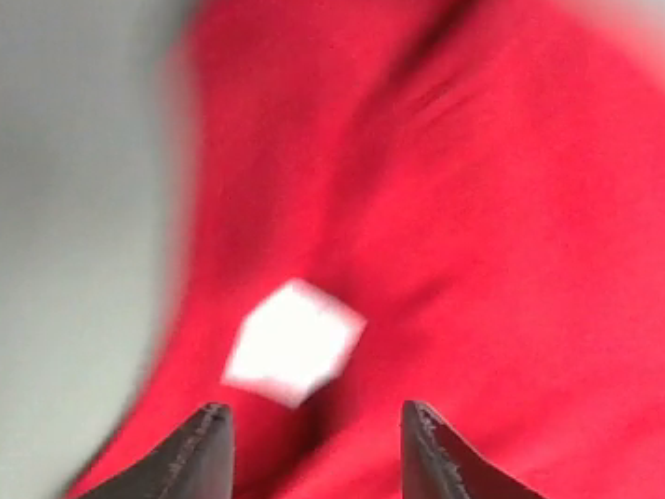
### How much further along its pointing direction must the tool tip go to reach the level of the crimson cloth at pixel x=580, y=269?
The along-axis distance from the fingertips to the crimson cloth at pixel x=580, y=269 works out to 101 mm.

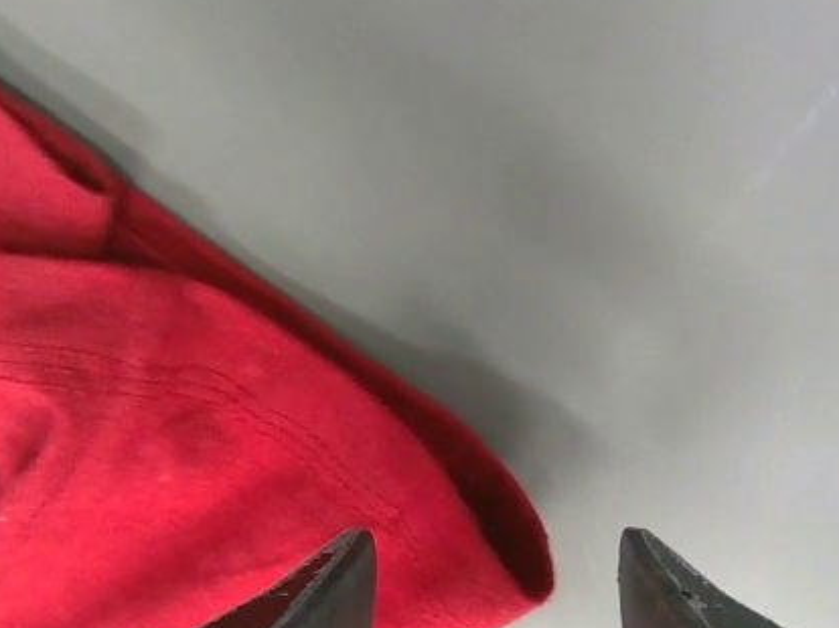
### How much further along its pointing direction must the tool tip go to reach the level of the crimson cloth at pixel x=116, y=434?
The along-axis distance from the fingertips to the crimson cloth at pixel x=116, y=434 works out to 21 mm.

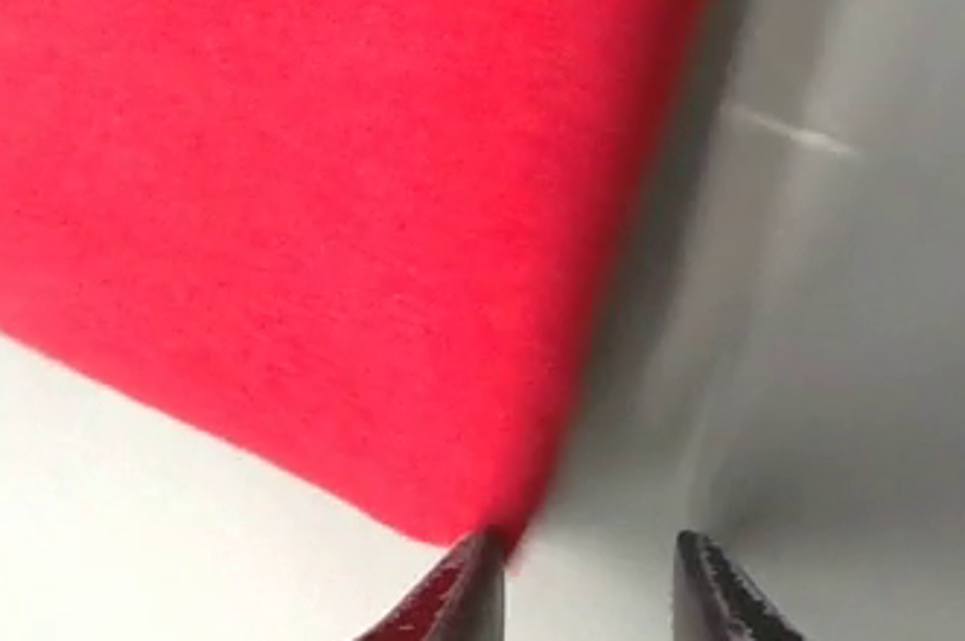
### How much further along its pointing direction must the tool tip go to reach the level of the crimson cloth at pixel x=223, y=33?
The along-axis distance from the fingertips to the crimson cloth at pixel x=223, y=33 works out to 51 mm.

